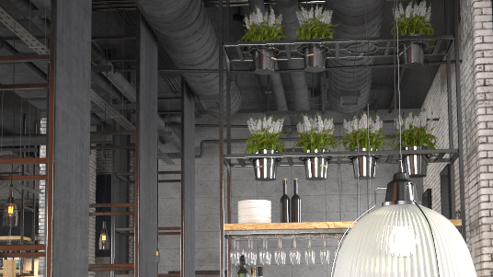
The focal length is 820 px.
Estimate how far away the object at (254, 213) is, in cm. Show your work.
Edges: (237, 213), (271, 213)
True size ≈ 33.5 cm
Size in pixels = 271 − 237 = 34 px
Depth = focal length × true size ÷ size in pixels = 820 × 33.5 ÷ 34 = 807.9 cm
